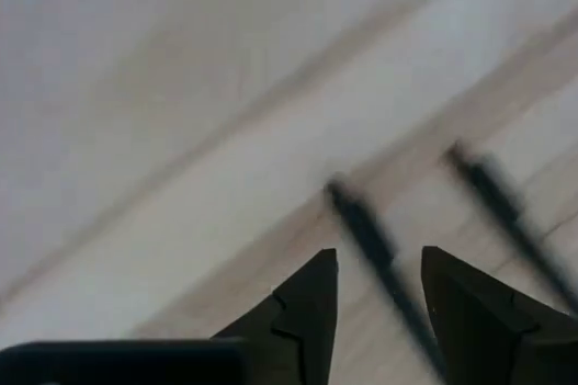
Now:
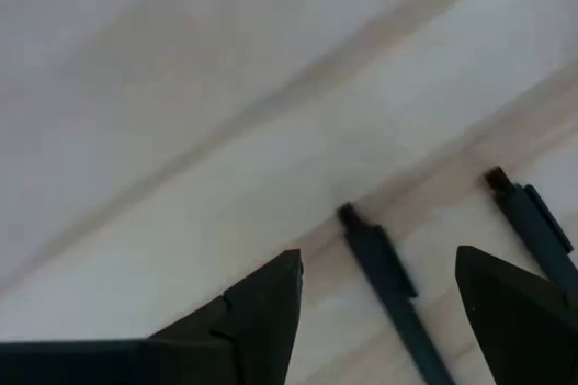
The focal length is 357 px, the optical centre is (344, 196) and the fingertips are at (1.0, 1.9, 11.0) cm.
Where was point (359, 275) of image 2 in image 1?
[348, 240]
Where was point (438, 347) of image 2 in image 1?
[414, 303]
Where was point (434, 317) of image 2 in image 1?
[413, 274]
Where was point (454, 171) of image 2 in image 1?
[424, 147]
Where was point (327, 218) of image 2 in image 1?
[318, 190]
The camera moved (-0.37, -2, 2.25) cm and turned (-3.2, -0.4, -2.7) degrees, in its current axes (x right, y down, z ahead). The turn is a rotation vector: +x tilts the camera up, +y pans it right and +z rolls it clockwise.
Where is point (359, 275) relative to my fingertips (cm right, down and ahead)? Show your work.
Match in image 1: (348, 240)
Lens distortion: small
Corrected for the turn = (348, 240) rotated by (3.2, 0.4, 2.7) degrees = (349, 220)
Disparity in y = 220 − 275 = -55 px
Pixels from centre = 220 − 196 = 24 px
Depth = (focal length × move down − pixels from centre × move ahead) ÷ disparity = (357 × (-2) − 24 × 2.25) ÷ (-55) = (-714 − 54) ÷ (-55) = -768 ÷ (-55) = 14.0 cm
Right of the camera = (x − centre x) × depth ÷ focal length = (359 − 344) × 14.0 ÷ 357 = 0.6 cm
Down from the camera = (y − centre y) × depth ÷ focal length = (275 − 196) × 14.0 ÷ 357 = 3.1 cm
From the fingertips = (right, down, depth) − fingertips = (0.6, 3.1, 14.0) − (1.0, 1.9, 11.0) = (-0.4, 1.2, 3.0) cm
Between the fingers? no
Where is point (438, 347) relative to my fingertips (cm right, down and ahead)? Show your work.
Match in image 1: (414, 303)
Lens distortion: small
Corrected for the turn = (414, 303) rotated by (3.2, 0.4, 2.7) degrees = (411, 285)
Disparity in y = 285 − 347 = -62 px
Pixels from centre = 285 − 196 = 89 px
Depth = (focal length × move down − pixels from centre × move ahead) ÷ disparity = (357 × (-2) − 89 × 2.25) ÷ (-62) = (-714 − 200.25) ÷ (-62) = -914.25 ÷ (-62) = 14.7 cm
Right of the camera = (x − centre x) × depth ÷ focal length = (438 − 344) × 14.7 ÷ 357 = 3.9 cm
Down from the camera = (y − centre y) × depth ÷ focal length = (347 − 196) × 14.7 ÷ 357 = 6.2 cm
From the fingertips = (right, down, depth) − fingertips = (3.9, 6.2, 14.7) − (1.0, 1.9, 11.0) = (2.9, 4.3, 3.7) cm
Between the fingers? no
